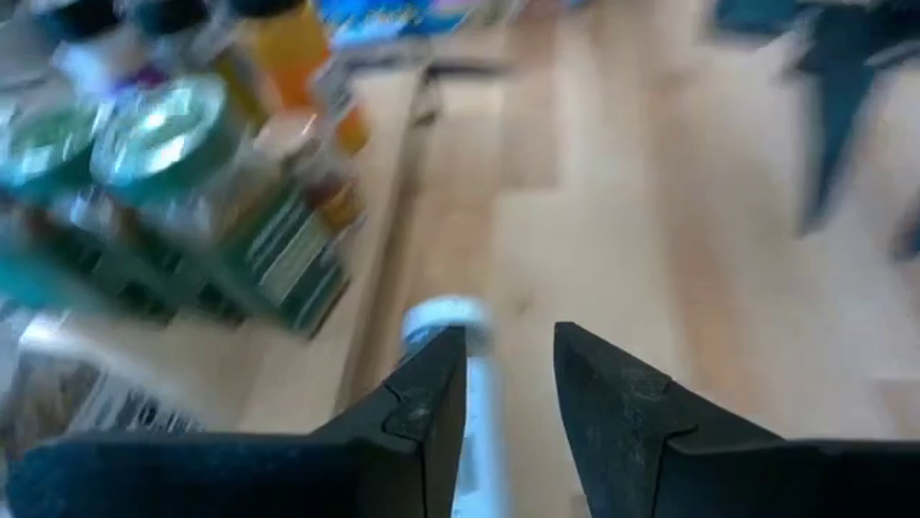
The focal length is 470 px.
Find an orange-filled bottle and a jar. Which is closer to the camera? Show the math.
Orange-filled bottle: at (282, 36), depth ≈ 23.0 cm
Jar: at (177, 160), depth ≈ 13.9 cm
Compare the depths: 13.9 < 23.0
Closer to the camera: jar
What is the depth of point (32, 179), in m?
0.149
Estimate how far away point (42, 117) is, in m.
0.163
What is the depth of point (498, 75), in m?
0.394
